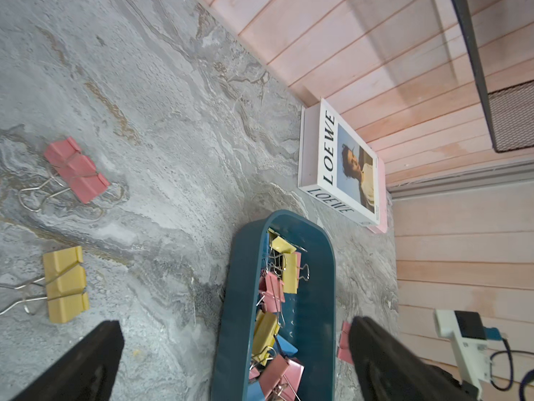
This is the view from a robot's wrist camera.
How far does the TCP still need to travel forward to reach the level of the pink clip at x=271, y=284 in centimeters? -> 16.6 cm forward.
How far does the TCP still need to travel forward to reach the level of the yellow clip at x=65, y=306 in centimeters? -> 6.3 cm forward.
How far does the TCP still need to travel forward to reach the level of the dark teal storage box at x=307, y=331 in centimeters? -> 15.9 cm forward.
Would you say the end effector should go up or down, in its camera view, to point directly at the dark teal storage box at x=307, y=331? -> Shift down.
The dark teal storage box at x=307, y=331, relative to the gripper: left side or right side? -> Right!
Relative to the hand, does the yellow clip at x=65, y=306 fall on the left or right? -> Left, no doubt.
